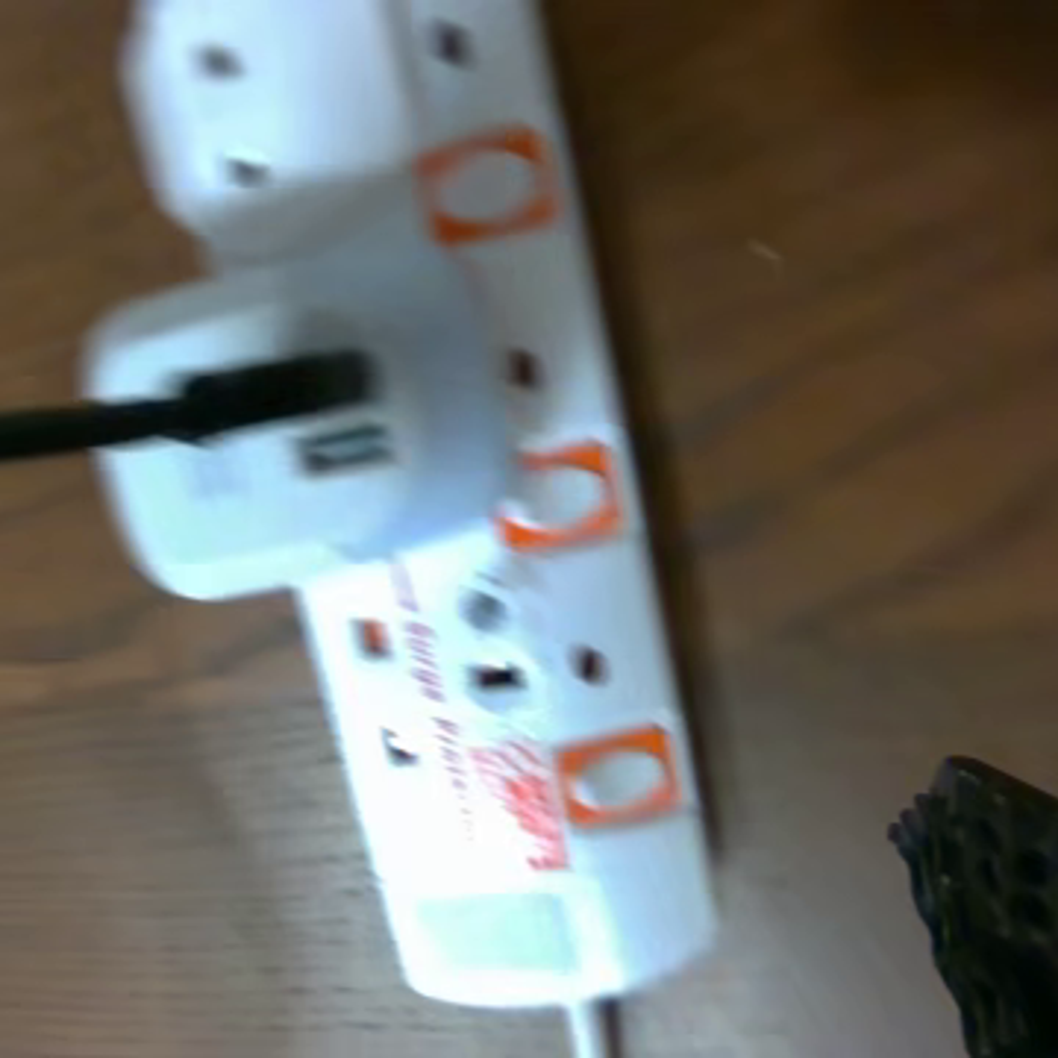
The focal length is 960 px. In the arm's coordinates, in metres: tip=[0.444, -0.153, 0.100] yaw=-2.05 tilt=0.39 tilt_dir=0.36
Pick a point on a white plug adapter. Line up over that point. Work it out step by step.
White plug adapter: pixel (298, 498)
Where the gripper would land: (537, 642)
Gap right in the picture ~ -0.031 m
Gap up in the picture ~ 0.030 m
Picture right, in the arm's axes = (cos(yaw), sin(yaw)) = (cos(-2.05), sin(-2.05)) = (-0.461, -0.887)
Picture up, in the arm's axes = (-sin(yaw), cos(yaw)) = (0.887, -0.461)
Move = gap right * picture right + gap up * picture up = -0.031 * (-0.461, -0.887) + 0.030 * (0.887, -0.461) = (0.041, 0.014) m
Goal = tip + move = (0.444, -0.153) + (0.041, 0.014) = (0.485, -0.139) m
Distance to move = sqrt(0.041**2 + 0.014**2) = 0.043 m
Already lined up (within 0.02 m)? 0.043 >= 0.02, so no
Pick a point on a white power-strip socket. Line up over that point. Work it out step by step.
White power-strip socket: pixel (336, 113)
Where the gripper would land: (537, 642)
Gap right in the picture ~ -0.034 m
Gap up in the picture ~ 0.091 m
Picture right, in the arm's axes = (cos(yaw), sin(yaw)) = (cos(-2.05), sin(-2.05)) = (-0.461, -0.887)
Picture up, in the arm's axes = (-sin(yaw), cos(yaw)) = (0.887, -0.461)
Move = gap right * picture right + gap up * picture up = -0.034 * (-0.461, -0.887) + 0.091 * (0.887, -0.461) = (0.096, -0.012) m
Goal = tip + move = (0.444, -0.153) + (0.096, -0.012) = (0.540, -0.165) m
Distance to move = sqrt(0.096**2 + (-0.012)**2) = 0.097 m
Already lined up (within 0.02 m)? 0.097 >= 0.02, so no
